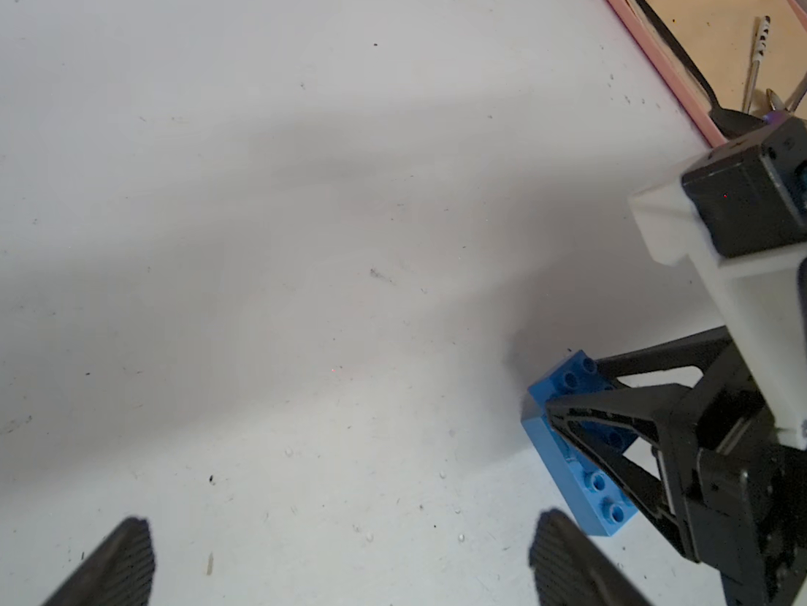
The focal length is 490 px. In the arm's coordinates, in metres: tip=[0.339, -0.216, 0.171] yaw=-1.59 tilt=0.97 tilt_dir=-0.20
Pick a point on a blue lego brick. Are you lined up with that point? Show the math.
Blue lego brick: pixel (601, 509)
Where the gripper would land if lowered straight down: (251, 531)
Error right in the image: about 0.166 m
Error up in the image: about 0.009 m
Image right, in the arm's axes = (cos(yaw), sin(yaw)) = (cos(-1.59), sin(-1.59)) = (-0.019, -1.000)
Image up, in the arm's axes = (-sin(yaw), cos(yaw)) = (1.000, -0.019)
Move = error right * image right + error up * image up = 0.166 * (-0.019, -1.000) + 0.009 * (1.000, -0.019) = (0.006, -0.166) m
Goal = tip + move = (0.339, -0.216) + (0.006, -0.166) = (0.345, -0.382) m
Length of the move = sqrt(0.006^2 + (-0.166)^2) = 0.166 m
Lined up (within 0.02 m)? 0.166 >= 0.02, so no
